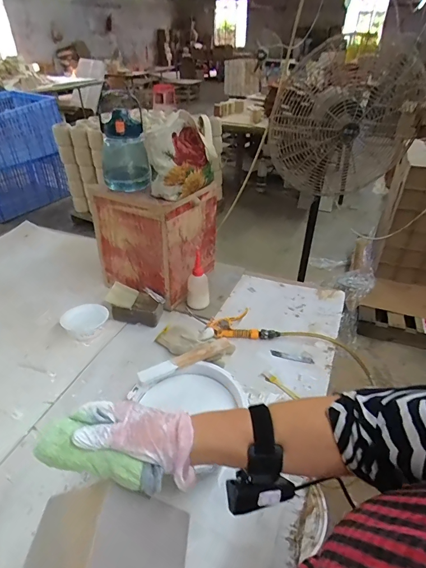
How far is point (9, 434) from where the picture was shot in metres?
0.670

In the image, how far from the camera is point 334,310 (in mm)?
993

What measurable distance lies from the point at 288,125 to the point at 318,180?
292 millimetres

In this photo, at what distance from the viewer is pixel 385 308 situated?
1853mm

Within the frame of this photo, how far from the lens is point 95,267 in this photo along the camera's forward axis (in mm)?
1088

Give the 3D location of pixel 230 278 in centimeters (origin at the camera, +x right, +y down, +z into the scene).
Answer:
(5.6, -1.9, 115.2)

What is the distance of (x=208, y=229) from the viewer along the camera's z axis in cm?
104.9

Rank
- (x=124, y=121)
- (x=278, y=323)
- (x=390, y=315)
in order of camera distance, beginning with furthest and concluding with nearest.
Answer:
(x=390, y=315)
(x=278, y=323)
(x=124, y=121)

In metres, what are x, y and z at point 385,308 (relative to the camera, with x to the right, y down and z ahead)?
(0.906, 0.131, 1.852)

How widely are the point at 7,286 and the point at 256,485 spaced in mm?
1001

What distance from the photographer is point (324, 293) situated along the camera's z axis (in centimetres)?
105.9

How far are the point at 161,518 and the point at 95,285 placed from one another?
2.529ft

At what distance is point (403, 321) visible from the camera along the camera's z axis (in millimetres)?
1784

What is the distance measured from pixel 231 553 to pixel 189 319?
0.525 metres

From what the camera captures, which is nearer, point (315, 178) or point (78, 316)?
point (78, 316)

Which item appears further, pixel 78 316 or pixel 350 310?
pixel 350 310

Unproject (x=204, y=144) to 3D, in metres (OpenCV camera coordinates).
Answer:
(-0.020, -0.347, 0.876)

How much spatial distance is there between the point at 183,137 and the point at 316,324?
583 mm

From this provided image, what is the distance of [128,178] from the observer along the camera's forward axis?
3.075ft

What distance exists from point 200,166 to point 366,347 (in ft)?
4.389

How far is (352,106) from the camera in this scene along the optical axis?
1147 millimetres

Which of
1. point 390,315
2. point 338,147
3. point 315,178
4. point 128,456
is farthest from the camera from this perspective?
point 390,315
